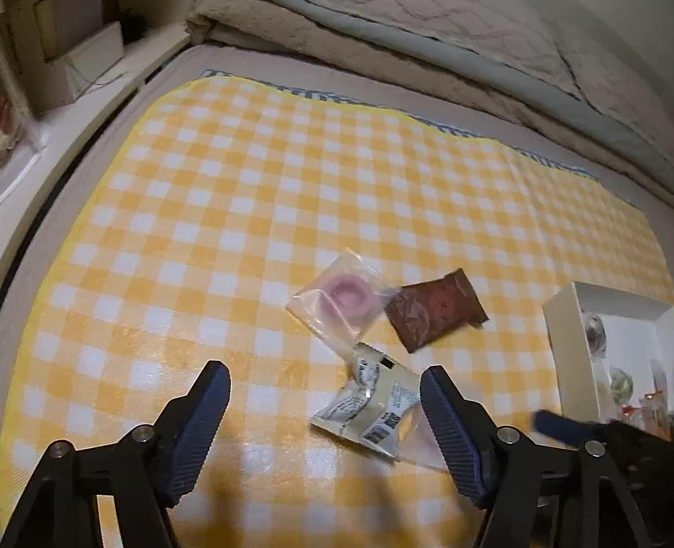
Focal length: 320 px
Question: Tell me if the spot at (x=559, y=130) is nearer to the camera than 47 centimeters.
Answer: no

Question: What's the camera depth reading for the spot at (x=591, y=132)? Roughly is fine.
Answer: 66 centimeters

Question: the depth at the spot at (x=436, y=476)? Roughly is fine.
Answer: 22 centimeters

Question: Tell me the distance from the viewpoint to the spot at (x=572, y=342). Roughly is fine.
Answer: 27 centimeters

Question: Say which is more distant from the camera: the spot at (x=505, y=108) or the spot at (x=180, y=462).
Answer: the spot at (x=505, y=108)

